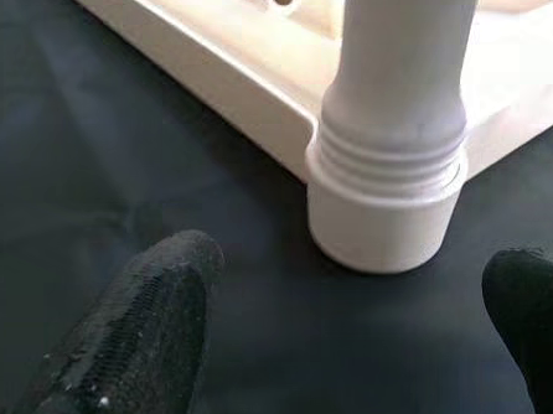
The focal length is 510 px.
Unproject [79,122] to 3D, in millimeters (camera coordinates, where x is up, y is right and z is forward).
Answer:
(41, -94, 253)

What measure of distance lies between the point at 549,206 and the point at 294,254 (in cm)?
11.0

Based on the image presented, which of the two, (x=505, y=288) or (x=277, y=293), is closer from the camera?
(x=505, y=288)

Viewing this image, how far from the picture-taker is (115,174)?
0.221 m

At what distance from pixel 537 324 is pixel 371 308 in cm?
8.4

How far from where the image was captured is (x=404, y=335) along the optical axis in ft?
0.509

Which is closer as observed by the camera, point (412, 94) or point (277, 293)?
point (412, 94)

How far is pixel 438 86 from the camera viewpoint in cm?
12.8

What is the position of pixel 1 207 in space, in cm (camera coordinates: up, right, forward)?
(0.0, -10.6, 20.8)

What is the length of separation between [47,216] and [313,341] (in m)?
0.116

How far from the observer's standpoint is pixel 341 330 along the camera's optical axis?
0.517ft

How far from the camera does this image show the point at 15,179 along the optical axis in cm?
22.2

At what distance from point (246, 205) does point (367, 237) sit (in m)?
0.061

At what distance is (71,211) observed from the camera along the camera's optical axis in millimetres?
205

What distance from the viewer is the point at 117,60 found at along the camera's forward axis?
0.299 m

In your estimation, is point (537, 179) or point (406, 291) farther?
point (537, 179)

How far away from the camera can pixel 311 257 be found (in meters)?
0.180

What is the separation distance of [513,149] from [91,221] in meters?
0.183

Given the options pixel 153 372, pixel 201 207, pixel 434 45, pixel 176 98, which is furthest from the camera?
pixel 176 98

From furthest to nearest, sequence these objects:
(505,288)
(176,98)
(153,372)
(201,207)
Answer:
1. (176,98)
2. (201,207)
3. (505,288)
4. (153,372)

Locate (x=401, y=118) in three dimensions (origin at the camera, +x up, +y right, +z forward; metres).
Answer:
(0.024, 0.034, 0.133)

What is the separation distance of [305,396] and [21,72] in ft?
0.811

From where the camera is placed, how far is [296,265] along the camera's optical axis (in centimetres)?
17.7
